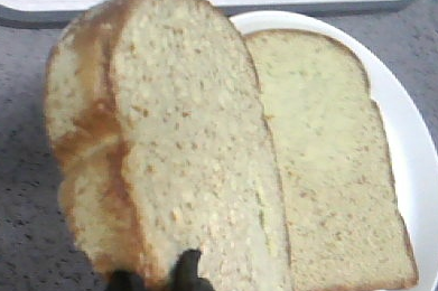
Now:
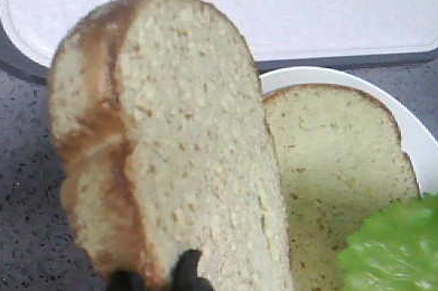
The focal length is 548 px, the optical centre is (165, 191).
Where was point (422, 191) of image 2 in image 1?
[390, 140]
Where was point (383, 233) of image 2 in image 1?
moved
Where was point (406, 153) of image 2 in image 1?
[374, 102]
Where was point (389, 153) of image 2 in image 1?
[357, 102]
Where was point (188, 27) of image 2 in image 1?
moved
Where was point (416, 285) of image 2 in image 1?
moved
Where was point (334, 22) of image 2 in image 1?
out of view
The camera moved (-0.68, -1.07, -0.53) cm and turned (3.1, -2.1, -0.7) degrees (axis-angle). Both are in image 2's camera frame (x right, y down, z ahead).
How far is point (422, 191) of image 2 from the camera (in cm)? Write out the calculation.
In image 1: (390, 140)
Lens distortion: small
With the camera's turn undone = (390, 140) rotated by (-3.1, 2.1, 0.7) degrees = (413, 172)
Shift in y = 172 - 191 = -19 px
Pixels from centre = 172 - 191 = -19 px
Depth = (focal length * move down - pixels from centre * move ahead) / shift = (548 * (-1.07) - (-19) * (-0.53)) / (-19) = (-586.36 - 10.07) / (-19) = -596.43 / (-19) = 31.4 cm
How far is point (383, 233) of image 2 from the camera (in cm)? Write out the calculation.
In image 1: it moved, so can't triangulate
Estimated depth: about 21.5 cm
